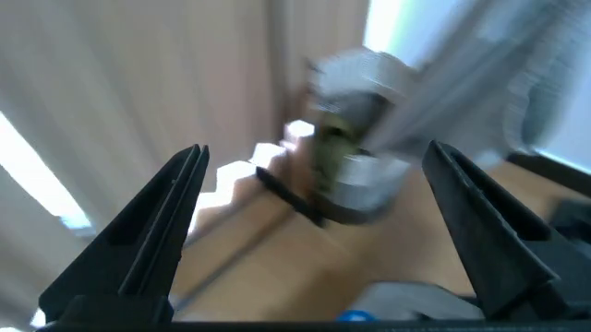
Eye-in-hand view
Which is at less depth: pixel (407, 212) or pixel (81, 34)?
Pixel (81, 34)
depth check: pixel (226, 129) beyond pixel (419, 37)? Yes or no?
No
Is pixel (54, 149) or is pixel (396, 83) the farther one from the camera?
Pixel (396, 83)
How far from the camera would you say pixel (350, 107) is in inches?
Roughly 45.9 in
